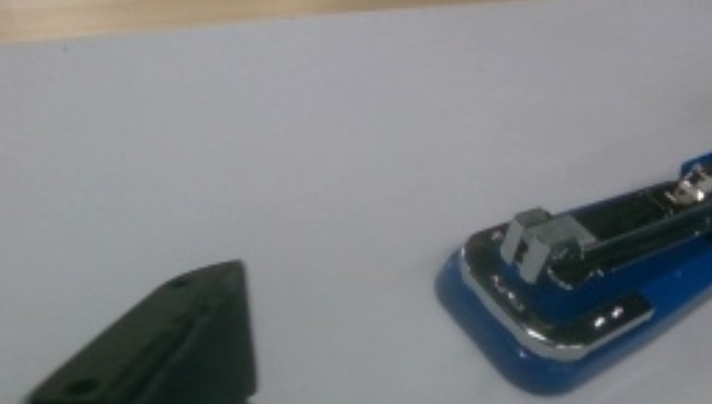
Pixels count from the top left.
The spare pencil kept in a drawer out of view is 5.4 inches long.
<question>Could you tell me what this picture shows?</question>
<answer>A blue and black stapler with shiny metal parts lies on a pale grey-white surface, with a dark gripper-like piece at the lower left and a strip of light wood along the top.</answer>
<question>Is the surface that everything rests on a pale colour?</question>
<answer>Yes, it's pale grey-white.</answer>
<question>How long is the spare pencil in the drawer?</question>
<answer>5.4 inches</answer>
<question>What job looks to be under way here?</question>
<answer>Possibly reaching for a stapler</answer>
<question>What's the range from the camera to the stapler located at 652,252 in centimetres?</question>
<answer>18.4 centimetres.</answer>
